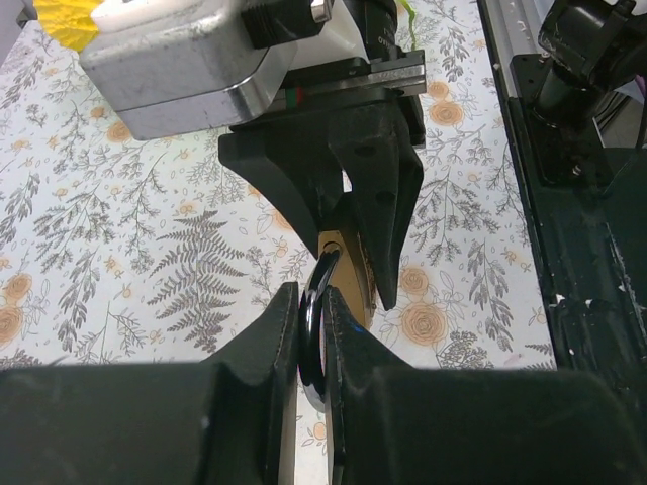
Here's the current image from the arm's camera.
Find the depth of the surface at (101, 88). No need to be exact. That's 4in.
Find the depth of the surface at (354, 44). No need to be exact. That's 5in.
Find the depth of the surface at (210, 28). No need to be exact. That's 3in.
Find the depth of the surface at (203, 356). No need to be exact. That's 14in.
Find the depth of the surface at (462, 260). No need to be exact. That's 15in.
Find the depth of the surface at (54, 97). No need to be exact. That's 21in.
